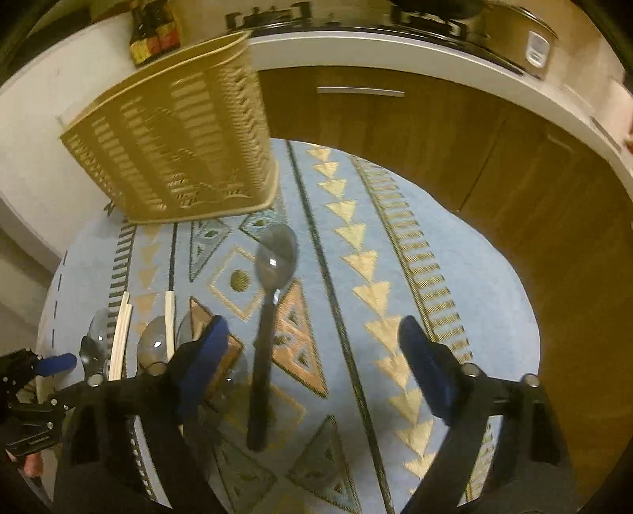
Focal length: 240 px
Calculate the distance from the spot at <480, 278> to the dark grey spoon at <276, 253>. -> approximately 17.6 cm
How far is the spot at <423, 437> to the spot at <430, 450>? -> approximately 1.3 cm
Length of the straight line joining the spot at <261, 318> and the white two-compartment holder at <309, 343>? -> white two-compartment holder not visible
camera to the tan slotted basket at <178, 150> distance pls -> approximately 14.7 cm
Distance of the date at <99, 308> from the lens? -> date not found
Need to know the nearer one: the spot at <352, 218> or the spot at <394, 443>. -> the spot at <394, 443>
